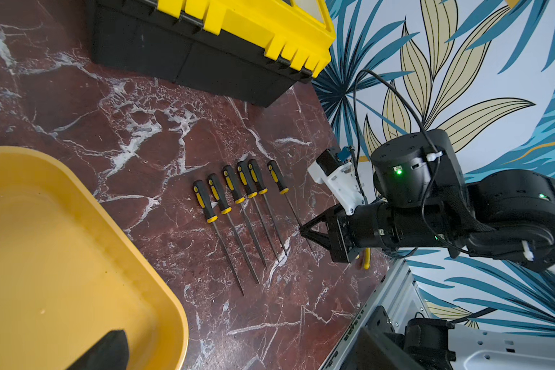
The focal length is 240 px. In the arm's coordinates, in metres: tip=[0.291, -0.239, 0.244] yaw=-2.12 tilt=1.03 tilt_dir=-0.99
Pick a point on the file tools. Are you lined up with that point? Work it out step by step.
File tools: pixel (232, 185)
Spot straight below the gripper: (119, 325)
Gap right in the picture ≈ 0.132 m
Gap up in the picture ≈ 0.192 m
Picture right, in the arm's axes = (cos(yaw), sin(yaw)) = (cos(-2.12), sin(-2.12)) = (-0.522, -0.853)
Picture up, in the arm's axes = (-sin(yaw), cos(yaw)) = (0.853, -0.522)
Move = gap right · picture right + gap up · picture up = 0.132 · (-0.522, -0.853) + 0.192 · (0.853, -0.522) = (0.095, -0.213) m
Target = tip + move = (0.291, -0.239) + (0.095, -0.213) = (0.386, -0.452) m
Distance to move = √(0.095² + (-0.213)²) = 0.233 m
Lined up (within 0.02 m)? 0.233 ≥ 0.02, so no
